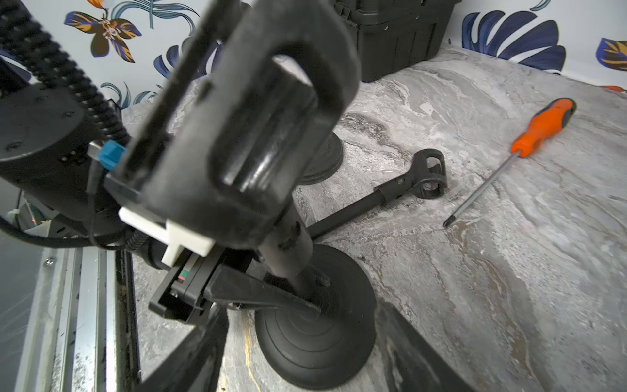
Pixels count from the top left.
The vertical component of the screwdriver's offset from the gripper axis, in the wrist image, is 3.9 cm up.
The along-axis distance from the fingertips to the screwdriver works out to 22.9 cm.
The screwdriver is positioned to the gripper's right.
